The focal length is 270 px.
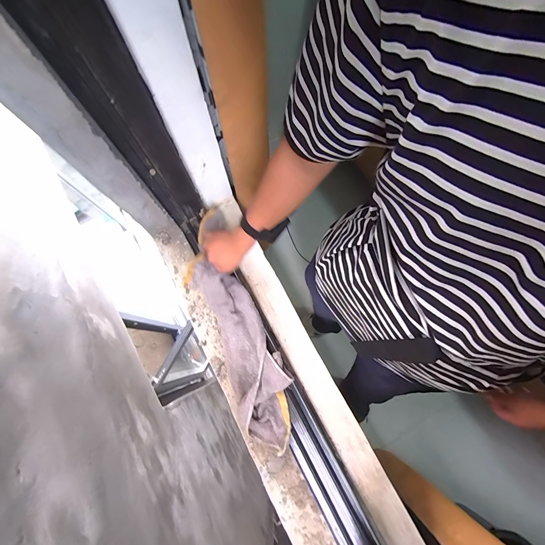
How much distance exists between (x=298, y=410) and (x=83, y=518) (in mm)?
691

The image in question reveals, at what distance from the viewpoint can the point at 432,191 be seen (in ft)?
0.692

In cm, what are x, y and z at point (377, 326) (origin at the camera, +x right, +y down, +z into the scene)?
(15.3, 7.8, 40.0)

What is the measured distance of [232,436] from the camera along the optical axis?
2.243 metres

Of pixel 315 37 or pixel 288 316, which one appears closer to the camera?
pixel 315 37

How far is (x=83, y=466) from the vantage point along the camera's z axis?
2.738 feet

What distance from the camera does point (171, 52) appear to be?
1.308 ft

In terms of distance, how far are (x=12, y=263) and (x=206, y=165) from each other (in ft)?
3.045

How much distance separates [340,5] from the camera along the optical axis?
211 mm

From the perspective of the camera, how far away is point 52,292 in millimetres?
1162

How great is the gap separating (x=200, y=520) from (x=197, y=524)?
2.3cm

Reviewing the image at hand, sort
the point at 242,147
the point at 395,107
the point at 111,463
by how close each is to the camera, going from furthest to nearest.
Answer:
1. the point at 111,463
2. the point at 242,147
3. the point at 395,107

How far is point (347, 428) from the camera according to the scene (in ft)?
2.044

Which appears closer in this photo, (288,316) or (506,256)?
(506,256)

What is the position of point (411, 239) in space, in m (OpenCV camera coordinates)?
(0.132, -0.031, 0.261)

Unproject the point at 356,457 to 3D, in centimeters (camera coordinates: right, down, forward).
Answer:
(18.3, 40.6, 60.3)

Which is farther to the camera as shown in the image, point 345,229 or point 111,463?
point 111,463

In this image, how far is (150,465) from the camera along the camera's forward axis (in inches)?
42.70

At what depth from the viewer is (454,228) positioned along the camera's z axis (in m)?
0.216

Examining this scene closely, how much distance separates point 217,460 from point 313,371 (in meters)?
1.422

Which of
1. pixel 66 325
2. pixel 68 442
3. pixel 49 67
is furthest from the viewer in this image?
pixel 66 325

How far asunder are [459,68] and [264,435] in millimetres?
672

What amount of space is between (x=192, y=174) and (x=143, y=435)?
1.119m
